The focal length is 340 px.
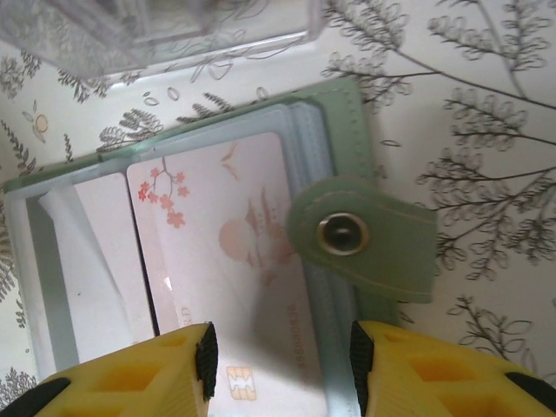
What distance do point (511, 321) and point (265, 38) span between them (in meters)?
0.105

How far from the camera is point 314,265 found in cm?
9.6

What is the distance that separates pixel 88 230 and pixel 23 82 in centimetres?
8.3

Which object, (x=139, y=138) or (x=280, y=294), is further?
(x=139, y=138)

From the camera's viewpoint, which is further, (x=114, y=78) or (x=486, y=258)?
(x=114, y=78)

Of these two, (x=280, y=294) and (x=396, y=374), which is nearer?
(x=396, y=374)

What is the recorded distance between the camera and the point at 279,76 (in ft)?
0.340

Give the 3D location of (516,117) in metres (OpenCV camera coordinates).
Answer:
(0.057, -0.022, 0.082)

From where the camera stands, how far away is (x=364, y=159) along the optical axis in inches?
3.79

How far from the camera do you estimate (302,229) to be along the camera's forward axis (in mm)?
95

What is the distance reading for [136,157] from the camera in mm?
114

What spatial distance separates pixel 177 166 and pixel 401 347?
7.9 centimetres

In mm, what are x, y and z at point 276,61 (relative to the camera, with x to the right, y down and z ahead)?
(-1, -45, 103)

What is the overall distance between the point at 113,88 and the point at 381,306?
123mm

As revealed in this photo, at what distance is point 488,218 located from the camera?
3.39 inches

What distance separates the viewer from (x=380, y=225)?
0.091 m

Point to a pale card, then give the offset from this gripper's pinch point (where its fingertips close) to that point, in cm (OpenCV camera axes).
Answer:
[234, 261], offset (-1.5, -2.0, 0.9)

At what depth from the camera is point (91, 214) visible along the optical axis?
0.119 m
